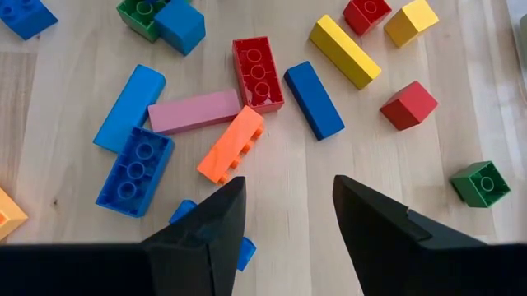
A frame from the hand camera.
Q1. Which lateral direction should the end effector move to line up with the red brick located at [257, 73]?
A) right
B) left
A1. B

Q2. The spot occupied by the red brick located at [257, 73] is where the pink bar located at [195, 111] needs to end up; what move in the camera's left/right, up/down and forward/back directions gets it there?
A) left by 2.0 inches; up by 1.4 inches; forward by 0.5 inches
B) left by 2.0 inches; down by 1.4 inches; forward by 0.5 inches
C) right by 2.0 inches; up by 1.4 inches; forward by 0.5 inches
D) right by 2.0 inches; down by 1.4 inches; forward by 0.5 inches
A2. C

